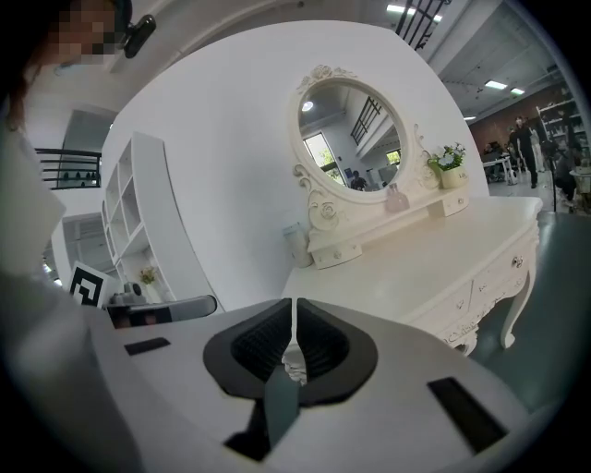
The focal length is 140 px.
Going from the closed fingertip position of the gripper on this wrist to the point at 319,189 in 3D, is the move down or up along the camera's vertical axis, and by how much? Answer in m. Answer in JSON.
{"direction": "up", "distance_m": 0.229}

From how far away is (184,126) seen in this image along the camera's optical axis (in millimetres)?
625

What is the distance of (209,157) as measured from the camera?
2.097 feet

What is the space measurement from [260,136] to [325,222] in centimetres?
50.9

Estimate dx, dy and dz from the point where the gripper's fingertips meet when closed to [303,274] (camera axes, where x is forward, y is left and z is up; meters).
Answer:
(0.422, -0.036, -0.108)

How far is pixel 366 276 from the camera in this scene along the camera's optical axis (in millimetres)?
346

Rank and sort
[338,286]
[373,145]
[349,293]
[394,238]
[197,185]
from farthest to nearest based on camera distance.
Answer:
1. [197,185]
2. [373,145]
3. [394,238]
4. [338,286]
5. [349,293]

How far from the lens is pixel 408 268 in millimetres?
286

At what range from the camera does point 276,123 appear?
0.557m

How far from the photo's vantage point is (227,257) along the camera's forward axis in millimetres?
721

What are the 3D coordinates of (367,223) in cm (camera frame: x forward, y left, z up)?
(49.7, -27.5, 3.9)

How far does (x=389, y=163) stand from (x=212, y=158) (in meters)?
0.875

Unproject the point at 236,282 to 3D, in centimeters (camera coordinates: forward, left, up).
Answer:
(73.9, 33.6, -27.9)

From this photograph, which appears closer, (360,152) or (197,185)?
(360,152)

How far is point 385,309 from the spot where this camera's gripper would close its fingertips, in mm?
228

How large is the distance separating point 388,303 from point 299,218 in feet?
1.560

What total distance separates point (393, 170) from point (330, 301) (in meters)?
0.601

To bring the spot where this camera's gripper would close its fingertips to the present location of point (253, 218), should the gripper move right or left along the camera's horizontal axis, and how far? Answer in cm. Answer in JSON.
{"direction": "left", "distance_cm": 19.8}

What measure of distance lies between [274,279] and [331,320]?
2.179 ft

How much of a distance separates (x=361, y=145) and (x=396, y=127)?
213mm

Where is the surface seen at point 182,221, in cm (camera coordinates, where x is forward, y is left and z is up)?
(73.5, 71.1, 7.6)

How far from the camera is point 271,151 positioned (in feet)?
1.932

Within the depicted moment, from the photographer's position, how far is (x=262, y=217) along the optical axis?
651 millimetres

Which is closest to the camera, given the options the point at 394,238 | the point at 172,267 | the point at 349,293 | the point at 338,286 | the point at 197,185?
the point at 349,293

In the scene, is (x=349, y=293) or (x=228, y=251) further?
(x=228, y=251)

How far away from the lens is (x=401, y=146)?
48.7 cm

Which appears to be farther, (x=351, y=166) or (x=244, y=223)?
(x=244, y=223)
